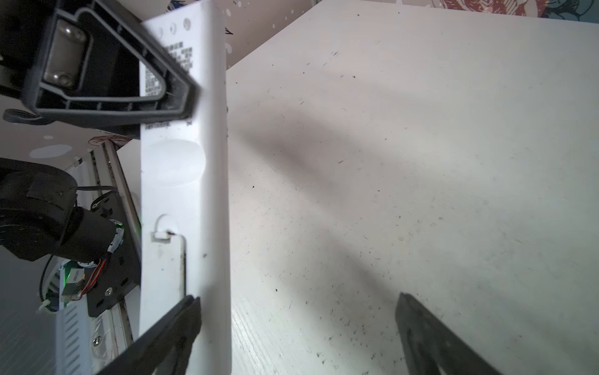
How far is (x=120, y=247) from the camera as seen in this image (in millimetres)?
317

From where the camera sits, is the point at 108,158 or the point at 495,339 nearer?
the point at 495,339

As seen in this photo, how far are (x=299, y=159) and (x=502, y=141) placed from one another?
0.857 feet

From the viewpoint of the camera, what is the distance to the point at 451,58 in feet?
1.18

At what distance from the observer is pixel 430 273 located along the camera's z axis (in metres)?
0.21

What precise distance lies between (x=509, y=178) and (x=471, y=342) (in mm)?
170

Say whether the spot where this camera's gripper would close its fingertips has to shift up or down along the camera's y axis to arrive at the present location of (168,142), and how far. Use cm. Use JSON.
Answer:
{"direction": "up", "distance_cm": 7.0}

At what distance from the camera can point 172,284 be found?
100 millimetres

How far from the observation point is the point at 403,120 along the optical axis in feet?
1.04

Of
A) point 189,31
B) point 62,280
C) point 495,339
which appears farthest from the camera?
point 62,280

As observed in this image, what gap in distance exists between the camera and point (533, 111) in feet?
0.89

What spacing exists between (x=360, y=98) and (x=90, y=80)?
34.7 cm

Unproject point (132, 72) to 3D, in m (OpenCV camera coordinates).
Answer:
(-0.096, -0.060, 0.121)

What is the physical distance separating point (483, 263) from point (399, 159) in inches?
5.41

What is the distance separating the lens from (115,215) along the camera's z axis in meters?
0.36

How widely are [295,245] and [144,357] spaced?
0.662 ft

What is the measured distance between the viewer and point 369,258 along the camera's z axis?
230 millimetres

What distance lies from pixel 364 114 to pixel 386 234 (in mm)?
191

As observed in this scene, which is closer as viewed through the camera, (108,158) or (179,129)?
(179,129)

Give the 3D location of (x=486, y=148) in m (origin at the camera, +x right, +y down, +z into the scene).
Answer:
(0.233, -0.041, 0.261)

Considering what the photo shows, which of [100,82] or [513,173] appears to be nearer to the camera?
[100,82]

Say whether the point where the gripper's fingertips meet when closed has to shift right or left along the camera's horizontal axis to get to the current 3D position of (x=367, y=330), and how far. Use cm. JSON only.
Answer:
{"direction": "right", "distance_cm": 6.6}

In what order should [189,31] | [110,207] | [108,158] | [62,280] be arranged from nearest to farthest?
[189,31]
[62,280]
[110,207]
[108,158]

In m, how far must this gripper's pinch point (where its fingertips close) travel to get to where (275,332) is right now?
0.15

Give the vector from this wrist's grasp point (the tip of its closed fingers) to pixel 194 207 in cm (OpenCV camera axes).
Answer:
(-4.8, -4.0, 0.5)

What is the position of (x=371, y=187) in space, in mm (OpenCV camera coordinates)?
(94, 4, 273)

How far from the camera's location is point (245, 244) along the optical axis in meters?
0.28
